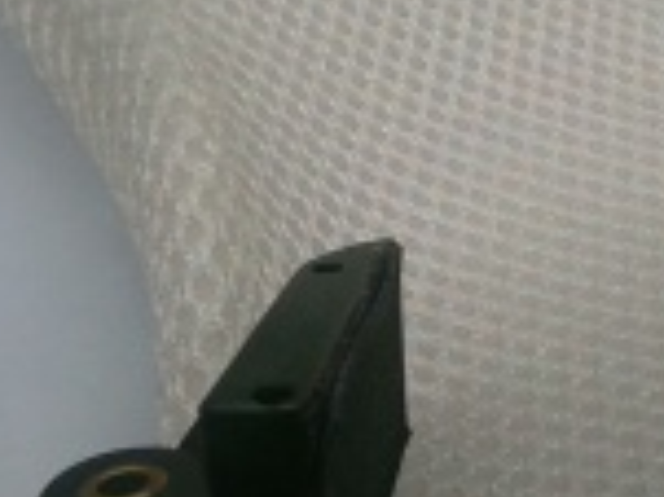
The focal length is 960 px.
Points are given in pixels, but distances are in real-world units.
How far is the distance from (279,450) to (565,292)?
63mm

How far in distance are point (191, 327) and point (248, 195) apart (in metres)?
0.030

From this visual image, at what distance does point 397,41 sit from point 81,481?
0.107 metres

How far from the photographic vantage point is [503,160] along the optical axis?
145mm

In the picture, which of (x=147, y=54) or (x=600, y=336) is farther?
(x=147, y=54)

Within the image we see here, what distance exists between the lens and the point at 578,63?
158 millimetres

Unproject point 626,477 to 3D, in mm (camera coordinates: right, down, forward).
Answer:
(31, 24, 96)

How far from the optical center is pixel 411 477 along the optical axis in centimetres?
10.4

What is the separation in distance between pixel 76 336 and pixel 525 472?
68 mm

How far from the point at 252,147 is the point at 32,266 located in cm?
3.6

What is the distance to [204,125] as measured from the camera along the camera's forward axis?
0.133m

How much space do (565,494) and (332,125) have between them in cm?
7.3

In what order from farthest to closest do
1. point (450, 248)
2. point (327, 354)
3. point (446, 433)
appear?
point (450, 248), point (446, 433), point (327, 354)

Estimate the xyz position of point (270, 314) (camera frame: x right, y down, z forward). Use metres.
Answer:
(-0.005, 0.006, 0.089)

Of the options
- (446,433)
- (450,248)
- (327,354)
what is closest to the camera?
(327,354)

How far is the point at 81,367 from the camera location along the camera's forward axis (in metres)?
0.136

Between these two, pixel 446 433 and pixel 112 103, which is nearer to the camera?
pixel 446 433

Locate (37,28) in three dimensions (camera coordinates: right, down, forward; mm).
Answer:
(-42, -33, 154)

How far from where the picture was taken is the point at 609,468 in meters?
0.098

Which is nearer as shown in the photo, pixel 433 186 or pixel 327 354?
pixel 327 354

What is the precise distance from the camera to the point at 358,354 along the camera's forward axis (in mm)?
83

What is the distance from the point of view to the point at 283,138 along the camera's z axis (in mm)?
146

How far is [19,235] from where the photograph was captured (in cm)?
15.2
